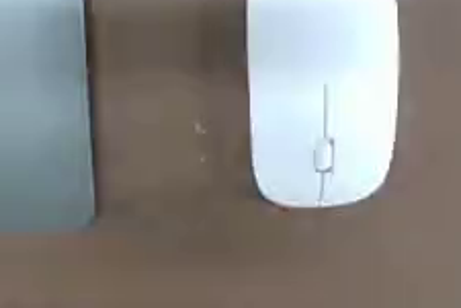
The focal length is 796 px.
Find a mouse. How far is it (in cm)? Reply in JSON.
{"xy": [320, 68], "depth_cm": 31.3}
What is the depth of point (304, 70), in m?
0.312
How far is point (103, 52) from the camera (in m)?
0.322
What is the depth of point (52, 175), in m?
0.327
